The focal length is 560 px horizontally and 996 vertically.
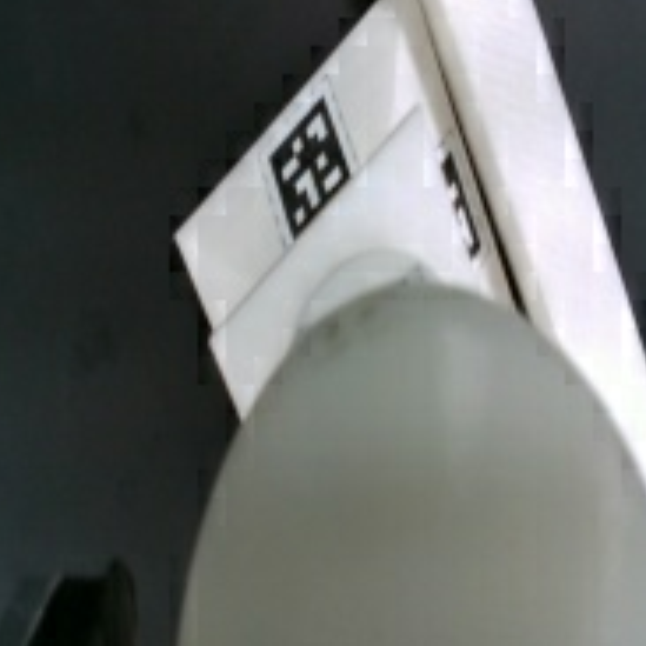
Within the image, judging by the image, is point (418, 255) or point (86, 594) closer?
point (86, 594)

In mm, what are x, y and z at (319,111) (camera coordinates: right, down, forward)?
(-1, -35, 165)

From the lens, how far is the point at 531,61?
14.5 cm

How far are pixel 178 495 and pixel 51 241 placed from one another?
0.063 m

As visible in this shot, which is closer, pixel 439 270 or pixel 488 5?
pixel 439 270

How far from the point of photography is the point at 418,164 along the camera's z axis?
0.389ft

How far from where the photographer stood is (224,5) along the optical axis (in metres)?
0.175

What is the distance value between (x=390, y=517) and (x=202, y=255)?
12.1cm

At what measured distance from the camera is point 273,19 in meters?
0.175

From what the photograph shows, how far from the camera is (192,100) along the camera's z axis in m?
0.179

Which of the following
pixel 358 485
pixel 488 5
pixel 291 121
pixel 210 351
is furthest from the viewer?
pixel 210 351

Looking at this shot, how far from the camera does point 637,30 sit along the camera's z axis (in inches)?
6.92

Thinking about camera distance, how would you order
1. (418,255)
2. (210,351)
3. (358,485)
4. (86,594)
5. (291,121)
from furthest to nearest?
(210,351) > (291,121) > (418,255) > (86,594) > (358,485)

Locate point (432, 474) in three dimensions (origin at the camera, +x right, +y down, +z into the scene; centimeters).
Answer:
(1.3, 1.0, 6.4)

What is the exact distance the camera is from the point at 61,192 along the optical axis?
0.183 meters

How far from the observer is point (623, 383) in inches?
6.21

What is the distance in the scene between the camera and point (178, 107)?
17.9 centimetres

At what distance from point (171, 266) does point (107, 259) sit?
0.80 inches

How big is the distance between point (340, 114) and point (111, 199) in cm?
7.7

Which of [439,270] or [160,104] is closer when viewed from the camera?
[439,270]

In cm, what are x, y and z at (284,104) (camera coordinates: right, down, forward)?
(-1.2, -3.9, 17.9)

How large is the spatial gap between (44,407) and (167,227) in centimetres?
5.5
